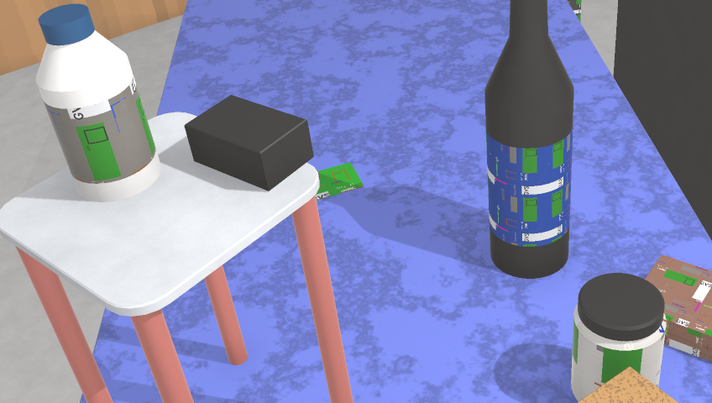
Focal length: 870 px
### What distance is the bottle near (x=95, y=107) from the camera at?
52.9 centimeters

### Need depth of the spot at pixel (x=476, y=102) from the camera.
110.7 centimeters

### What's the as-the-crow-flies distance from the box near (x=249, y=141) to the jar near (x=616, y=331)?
30.0 centimeters

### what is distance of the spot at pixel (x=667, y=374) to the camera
72.1 centimeters

